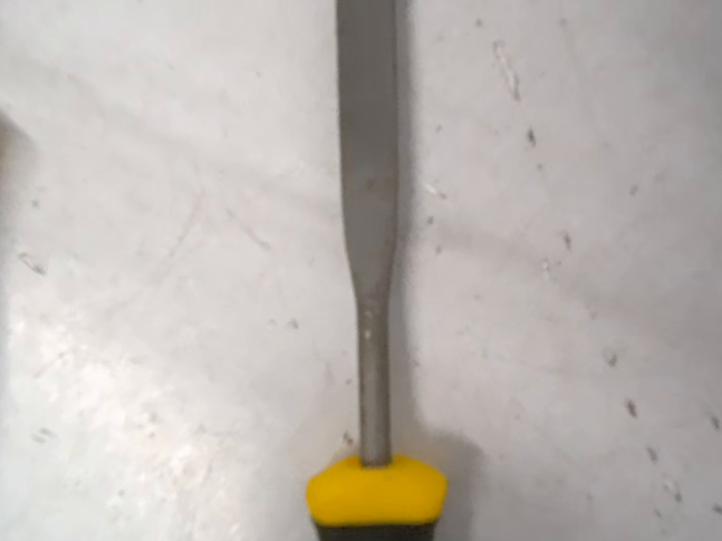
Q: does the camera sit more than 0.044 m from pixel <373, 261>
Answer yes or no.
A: yes
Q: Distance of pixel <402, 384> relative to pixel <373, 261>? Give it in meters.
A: 0.016 m
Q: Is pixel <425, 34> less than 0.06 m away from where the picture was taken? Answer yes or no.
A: no
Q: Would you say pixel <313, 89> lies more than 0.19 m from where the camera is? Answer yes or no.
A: no
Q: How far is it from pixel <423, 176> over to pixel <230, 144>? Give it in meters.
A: 0.026 m
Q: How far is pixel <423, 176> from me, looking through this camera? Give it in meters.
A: 0.097 m
